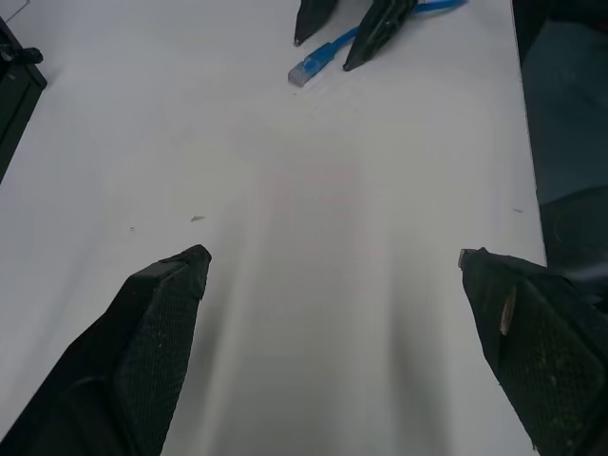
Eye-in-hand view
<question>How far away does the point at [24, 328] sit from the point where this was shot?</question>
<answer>16.5 cm</answer>
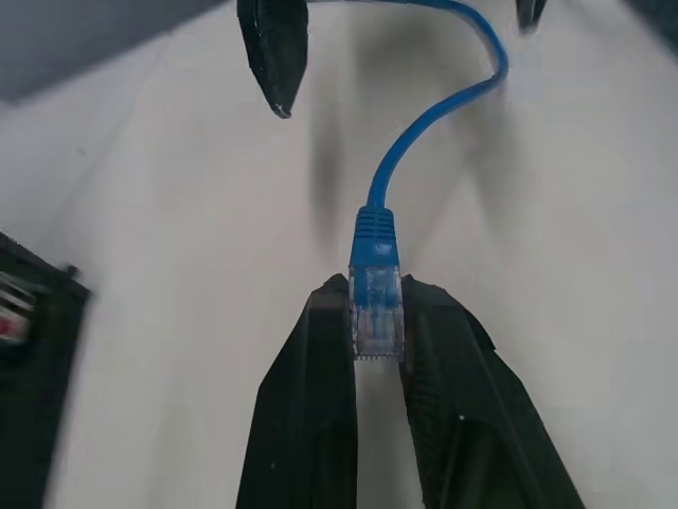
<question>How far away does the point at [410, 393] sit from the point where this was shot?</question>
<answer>7.9 cm</answer>
